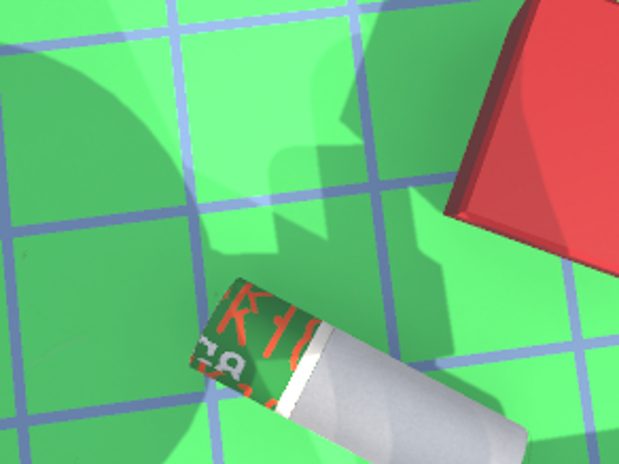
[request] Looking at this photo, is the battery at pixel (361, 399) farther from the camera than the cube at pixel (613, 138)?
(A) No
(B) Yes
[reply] (B) Yes
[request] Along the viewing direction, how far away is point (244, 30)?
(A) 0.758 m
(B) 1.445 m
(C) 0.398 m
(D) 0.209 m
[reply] (D) 0.209 m
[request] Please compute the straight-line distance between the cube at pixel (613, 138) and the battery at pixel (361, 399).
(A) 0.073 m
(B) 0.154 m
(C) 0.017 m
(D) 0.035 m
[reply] (A) 0.073 m
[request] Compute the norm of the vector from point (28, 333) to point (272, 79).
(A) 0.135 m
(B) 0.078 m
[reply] (B) 0.078 m
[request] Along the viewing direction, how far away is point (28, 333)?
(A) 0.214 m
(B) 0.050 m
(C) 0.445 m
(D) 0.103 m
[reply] (A) 0.214 m
